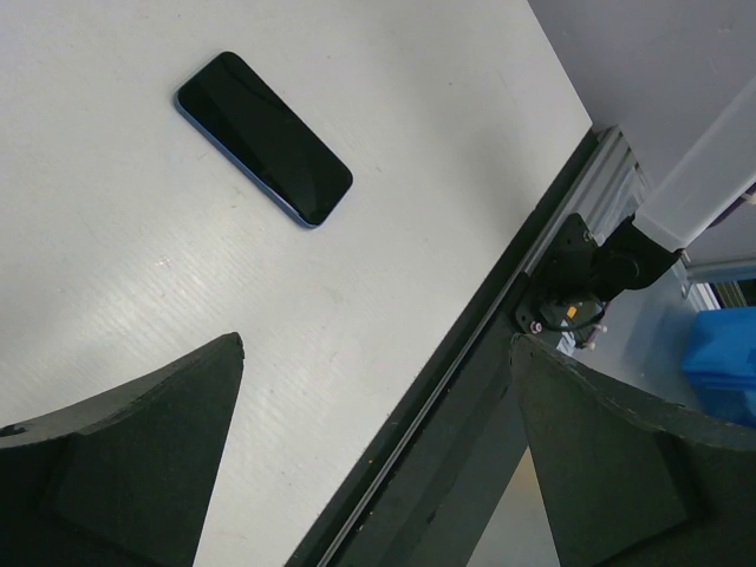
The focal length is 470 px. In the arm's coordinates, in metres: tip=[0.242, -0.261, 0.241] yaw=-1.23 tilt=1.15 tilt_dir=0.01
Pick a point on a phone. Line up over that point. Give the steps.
Phone: at (227, 100)
Where the gripper would land: (193, 355)
Offset right in the image ≈ 0.011 m
Offset up in the image ≈ 0.195 m
Image right, in the arm's axes = (cos(yaw), sin(yaw)) = (cos(-1.23), sin(-1.23)) = (0.334, -0.942)
Image up, in the arm's axes = (-sin(yaw), cos(yaw)) = (0.942, 0.334)
Move = offset right · image right + offset up · image up = 0.011 · (0.334, -0.942) + 0.195 · (0.942, 0.334) = (0.187, 0.055) m
New position = tip + move = (0.242, -0.261) + (0.187, 0.055) = (0.429, -0.206) m
Distance to move = √(0.187² + 0.055²) = 0.195 m
Lined up before moving (within 0.02 m)? 0.195 ≥ 0.02, so no
